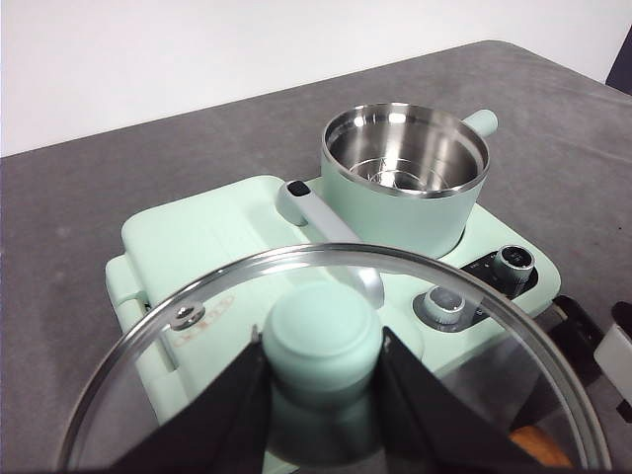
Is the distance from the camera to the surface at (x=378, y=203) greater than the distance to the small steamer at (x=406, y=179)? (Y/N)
N
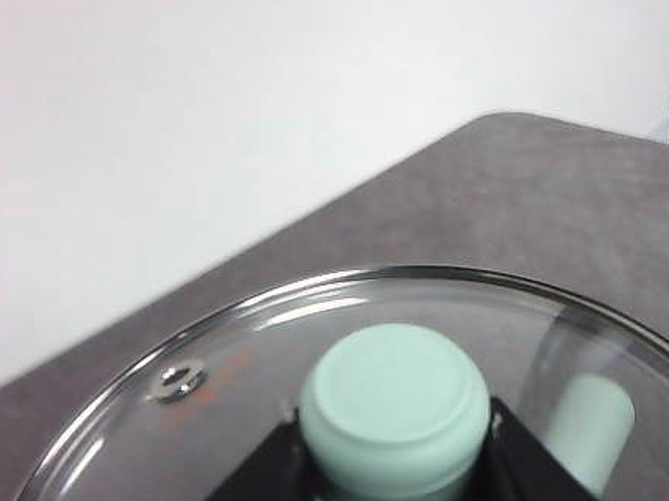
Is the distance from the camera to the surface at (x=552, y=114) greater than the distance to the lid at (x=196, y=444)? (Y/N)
Y
